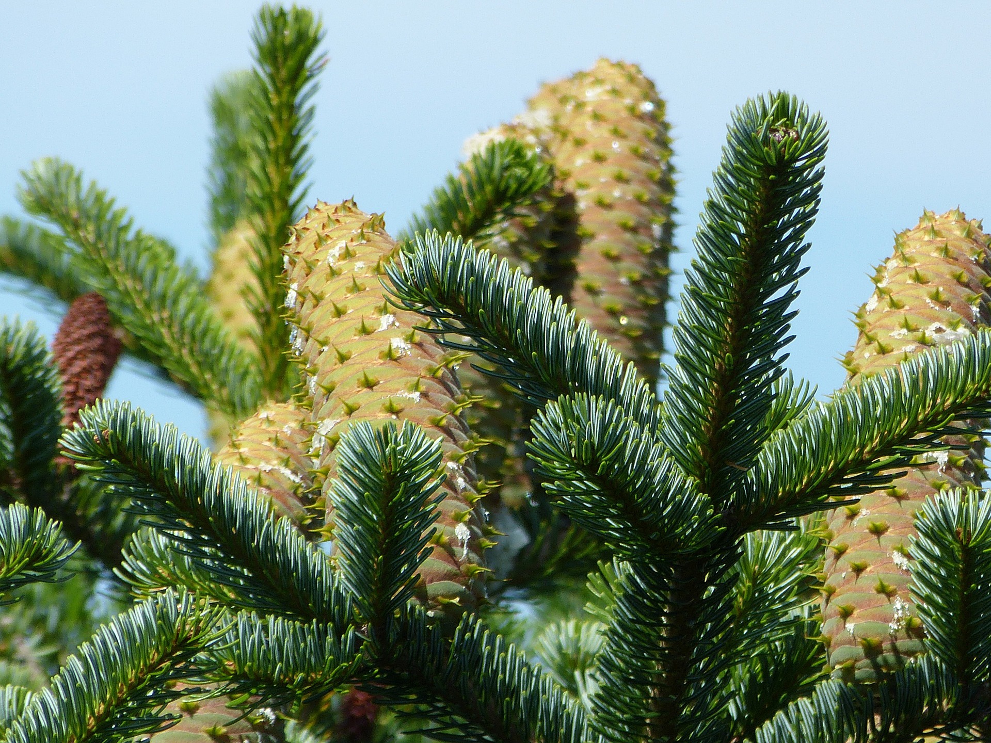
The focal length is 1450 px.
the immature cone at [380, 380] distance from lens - 46.4cm
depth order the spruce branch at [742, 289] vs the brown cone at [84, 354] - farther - The brown cone
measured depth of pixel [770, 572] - 46.4cm
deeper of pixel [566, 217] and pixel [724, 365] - Pixel [566, 217]
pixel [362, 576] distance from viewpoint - 40.6cm
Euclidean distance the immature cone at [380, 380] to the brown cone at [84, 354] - 21.1cm
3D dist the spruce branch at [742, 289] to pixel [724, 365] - 2.1cm
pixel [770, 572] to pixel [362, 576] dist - 13.8cm
